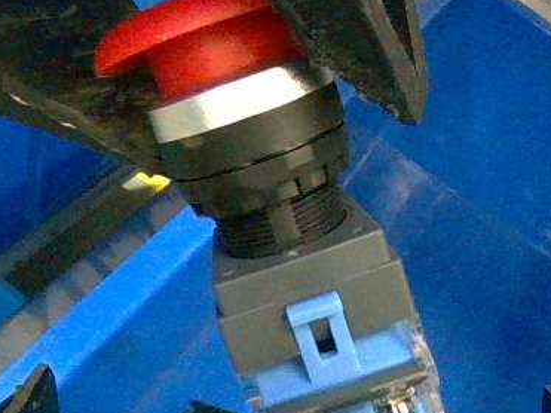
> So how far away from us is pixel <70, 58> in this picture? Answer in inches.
3in
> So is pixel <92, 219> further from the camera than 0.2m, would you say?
yep
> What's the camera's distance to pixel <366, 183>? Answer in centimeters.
54cm
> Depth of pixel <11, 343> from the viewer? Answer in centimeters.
34cm
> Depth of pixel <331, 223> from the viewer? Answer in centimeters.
9cm
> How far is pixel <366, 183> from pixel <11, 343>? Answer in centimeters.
33cm
